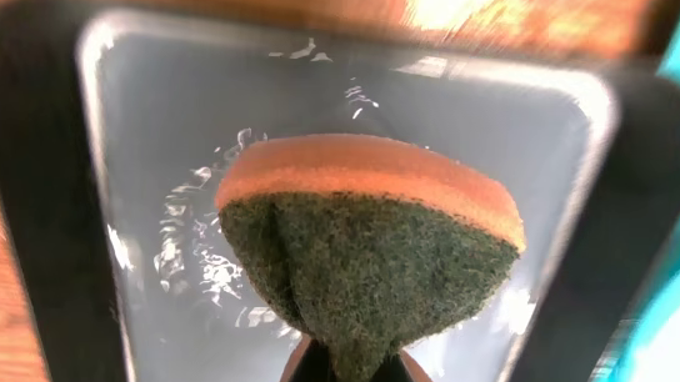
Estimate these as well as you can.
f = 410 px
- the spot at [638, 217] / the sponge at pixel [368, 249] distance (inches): 3.9
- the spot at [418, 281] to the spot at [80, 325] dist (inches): 5.7
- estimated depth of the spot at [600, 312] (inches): 5.2
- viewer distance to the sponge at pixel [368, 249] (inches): 2.8
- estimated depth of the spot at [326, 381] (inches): 2.7
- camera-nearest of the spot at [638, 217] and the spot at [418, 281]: spot at [418, 281]
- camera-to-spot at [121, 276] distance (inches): 6.5
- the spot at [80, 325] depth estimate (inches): 6.1
